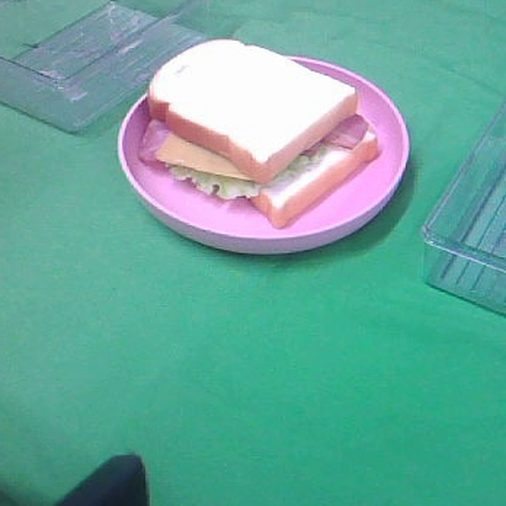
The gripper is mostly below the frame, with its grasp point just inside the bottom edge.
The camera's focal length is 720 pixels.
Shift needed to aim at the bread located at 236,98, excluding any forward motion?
Left: 0.058 m, then up: 0.027 m.
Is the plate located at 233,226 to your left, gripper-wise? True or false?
True.
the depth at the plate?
0.486 m.
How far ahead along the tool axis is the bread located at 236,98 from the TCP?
0.431 m.
